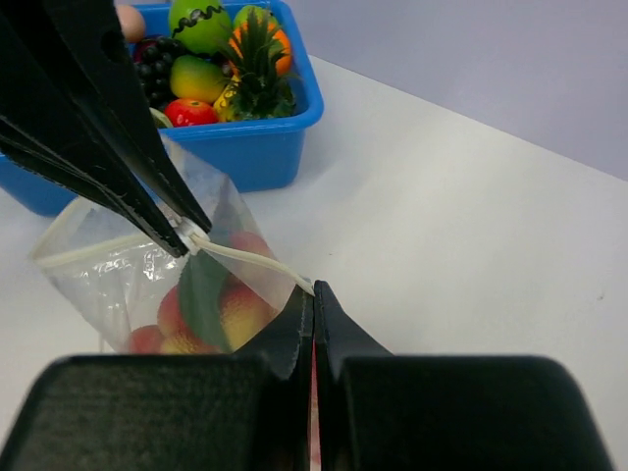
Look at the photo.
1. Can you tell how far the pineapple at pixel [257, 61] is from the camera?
Depth: 39.5 centimeters.
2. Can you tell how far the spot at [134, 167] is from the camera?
Depth: 14.3 centimeters.
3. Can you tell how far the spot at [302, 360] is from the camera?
Depth: 7.7 centimeters.
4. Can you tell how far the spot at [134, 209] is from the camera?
Depth: 13.9 centimeters.
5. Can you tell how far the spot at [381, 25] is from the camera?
Depth: 59.4 centimeters.
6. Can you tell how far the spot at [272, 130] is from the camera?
Depth: 39.6 centimeters.
